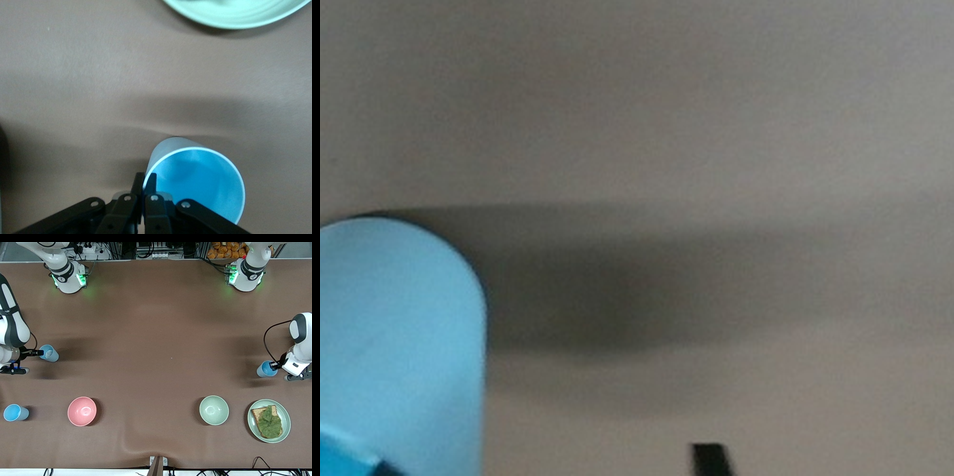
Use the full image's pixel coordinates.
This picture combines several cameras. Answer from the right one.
Quick one: lateral offset from the jaws to the tilted blue cup located at (324,383)? Tell me briefly.
=> That's 4.0 centimeters left.
Which vertical way does the arm shift, in its camera's picture, to aim straight at the tilted blue cup located at (324,383)? Tell me briefly.
=> Looks like up.
Give me the depth of the tilted blue cup located at (324,383). Tell me briefly.
=> Its depth is about 13.1 centimeters.
